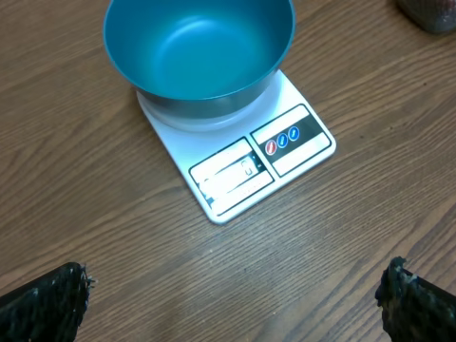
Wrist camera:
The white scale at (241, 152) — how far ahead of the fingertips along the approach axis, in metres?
Roughly 0.217 metres ahead of the tips.
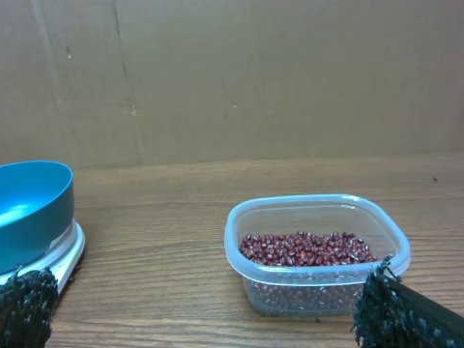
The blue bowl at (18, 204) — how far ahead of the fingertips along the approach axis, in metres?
Roughly 0.287 metres ahead of the tips.
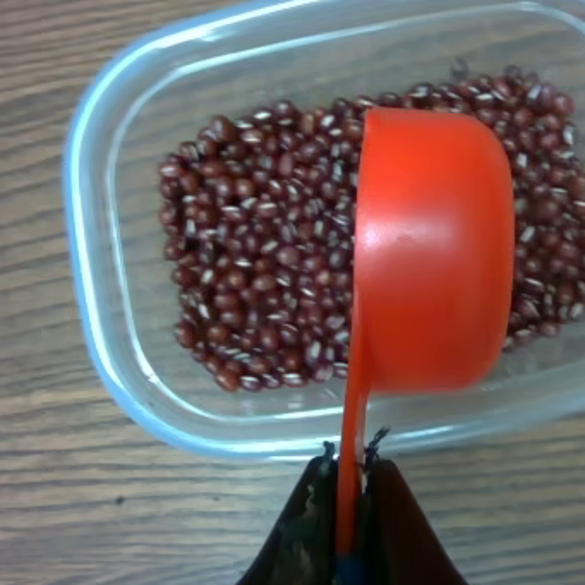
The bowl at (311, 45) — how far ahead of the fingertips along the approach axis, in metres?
Roughly 0.162 metres ahead of the tips.
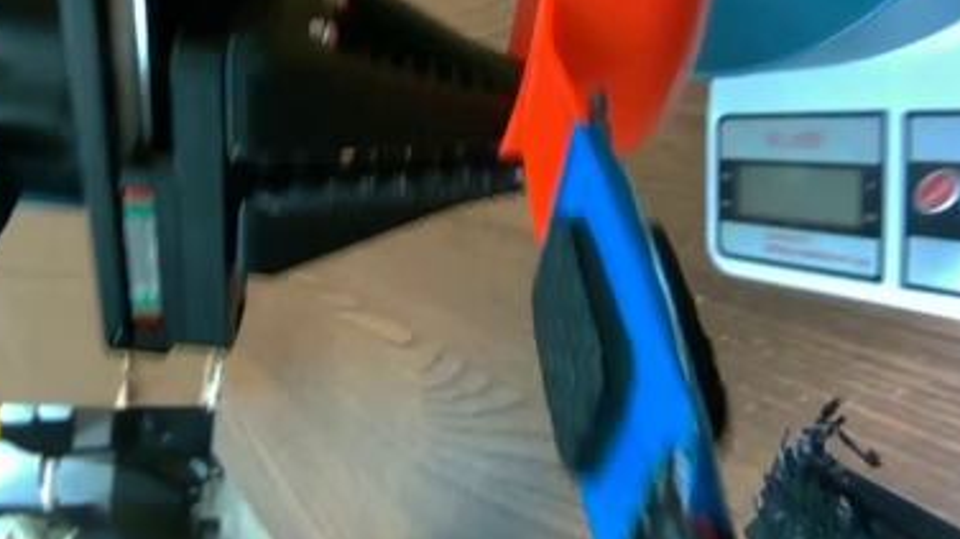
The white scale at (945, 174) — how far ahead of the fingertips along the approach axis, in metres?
Roughly 0.156 metres ahead of the tips.
